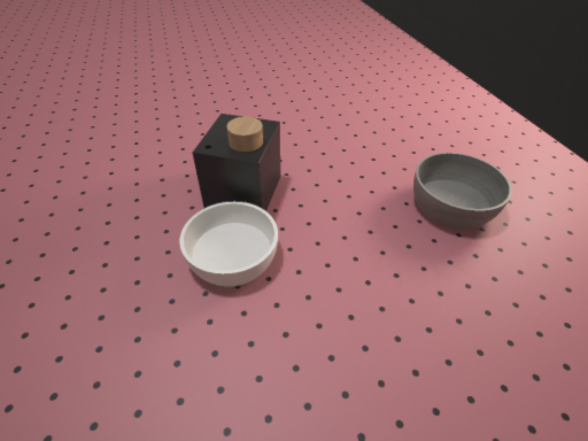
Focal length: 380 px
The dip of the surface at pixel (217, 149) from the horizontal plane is 2 degrees.
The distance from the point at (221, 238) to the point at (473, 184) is 12 inches.
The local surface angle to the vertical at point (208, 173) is 0 degrees.
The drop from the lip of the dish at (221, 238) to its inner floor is 1 inch.
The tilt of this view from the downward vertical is 45 degrees.
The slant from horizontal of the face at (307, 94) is 0 degrees.
